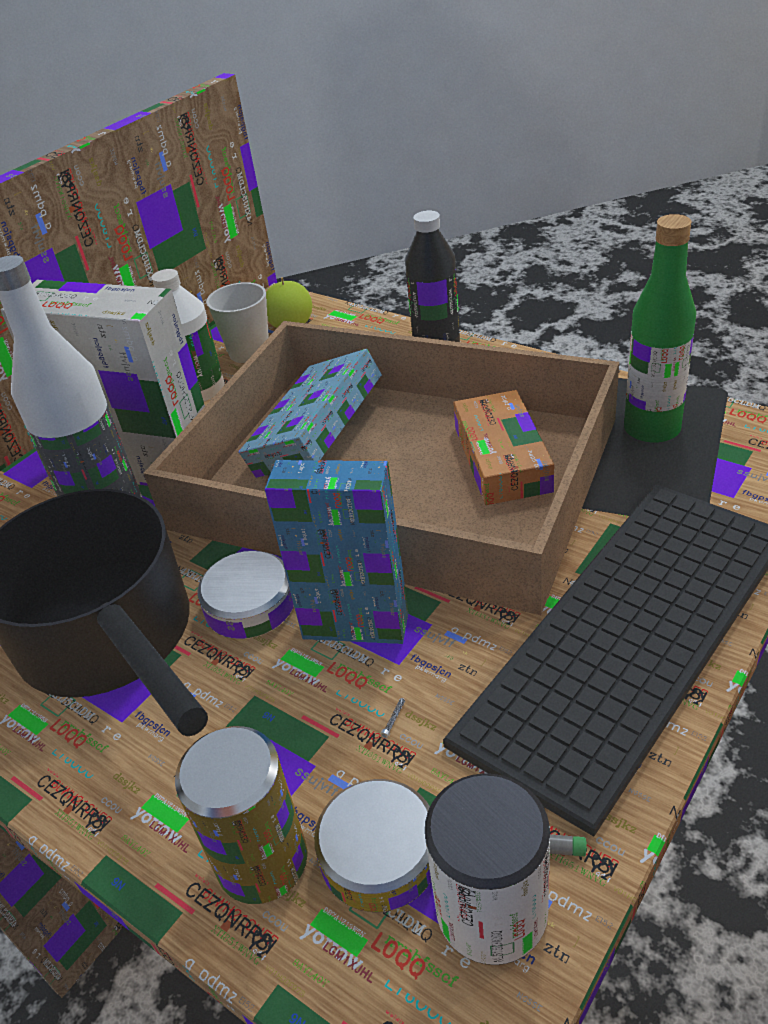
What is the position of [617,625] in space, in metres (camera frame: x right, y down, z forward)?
(0.195, 0.095, 0.756)

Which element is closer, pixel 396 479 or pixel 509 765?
pixel 509 765

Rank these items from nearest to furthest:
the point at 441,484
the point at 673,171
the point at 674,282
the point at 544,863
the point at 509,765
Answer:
the point at 544,863 → the point at 509,765 → the point at 674,282 → the point at 441,484 → the point at 673,171

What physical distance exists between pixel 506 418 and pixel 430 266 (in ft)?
0.749

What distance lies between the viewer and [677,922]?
1450 millimetres

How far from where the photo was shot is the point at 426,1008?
1.854ft

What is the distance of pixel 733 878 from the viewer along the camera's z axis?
1.493m

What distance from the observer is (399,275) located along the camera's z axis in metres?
3.225

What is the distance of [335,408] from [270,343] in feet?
0.475

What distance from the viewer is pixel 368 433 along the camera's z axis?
3.350 feet

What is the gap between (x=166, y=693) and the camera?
623 mm

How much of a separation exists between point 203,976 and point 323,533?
1.046 ft

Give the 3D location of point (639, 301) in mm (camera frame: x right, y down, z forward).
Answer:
(249, -205, 884)

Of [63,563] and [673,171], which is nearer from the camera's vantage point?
[63,563]

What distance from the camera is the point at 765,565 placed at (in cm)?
79.4

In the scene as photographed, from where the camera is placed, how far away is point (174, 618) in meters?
0.805

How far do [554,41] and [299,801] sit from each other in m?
3.064
